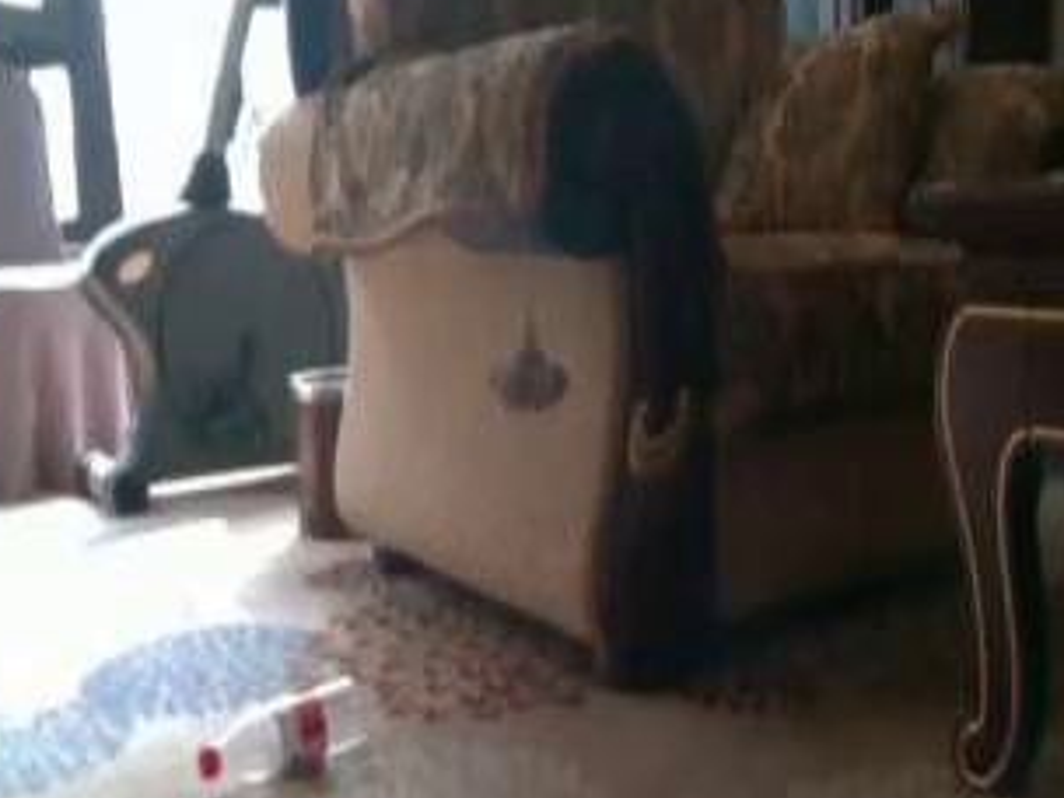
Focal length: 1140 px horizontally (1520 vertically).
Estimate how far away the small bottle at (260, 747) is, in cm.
148.5
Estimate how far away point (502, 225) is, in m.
1.440
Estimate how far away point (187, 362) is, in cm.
284.6
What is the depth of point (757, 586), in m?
1.693
